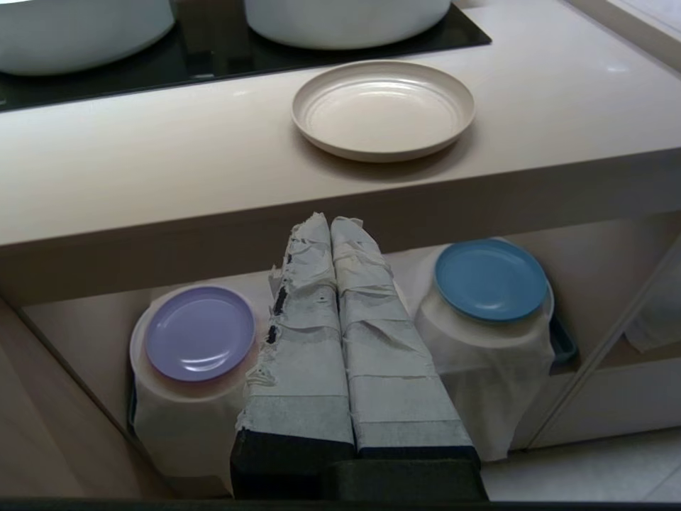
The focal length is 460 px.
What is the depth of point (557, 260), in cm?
83.1
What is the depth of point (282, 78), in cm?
61.8
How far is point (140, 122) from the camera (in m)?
0.571
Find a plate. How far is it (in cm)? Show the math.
Location: (382, 108)
Edges: (291, 112), (474, 112)
Apparent span = 474 − 291 = 183 px
Real span ≈ 20.0 cm
Distance from the camera = focal length × real span ÷ apparent span = 460 × 20.0 ÷ 183 = 50.3 cm
